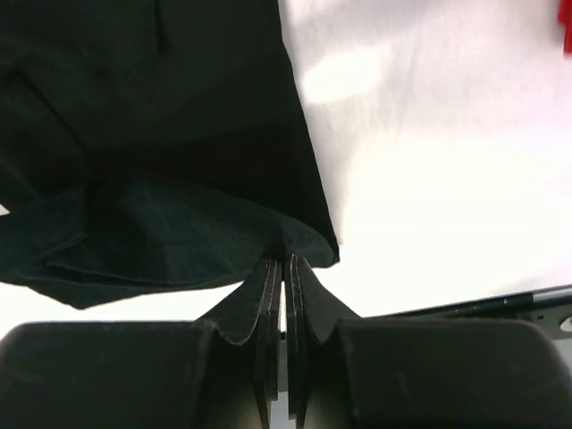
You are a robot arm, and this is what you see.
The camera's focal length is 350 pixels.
How far off is the spot at pixel x=340, y=172 from whoever took this picture (centimeters)? Reply in plain English.
Answer: About 25.3 centimeters.
What distance is the spot at pixel x=222, y=321 from the camera at (centimeters)? Reply in plain English.
Answer: About 7.7 centimeters from the camera.
Tell me whether the spot at pixel x=386, y=53 is closer to the camera than the spot at pixel x=141, y=138.
Answer: Yes
Check: the spot at pixel x=154, y=88 nearer than 37 centimeters to camera?
Answer: Yes
distance camera the spot at pixel x=399, y=163
In centimeters, please. Reply in plain English.
Answer: Looks like 24.5 centimeters.
Depth to the spot at pixel x=365, y=315, please. In centimeters, please. Reply in plain English.
Answer: The depth is 37.2 centimeters.
Measure the spot at pixel x=141, y=138 to the spot at pixel x=365, y=315, straight line. In centimeters, please. Reply in plain English.
Answer: That's roughly 27.7 centimeters.
Could you work out the distance between the spot at pixel x=399, y=163 and the spot at pixel x=154, y=88 (centimeters)? Reply in plain English.
Answer: approx 16.8 centimeters
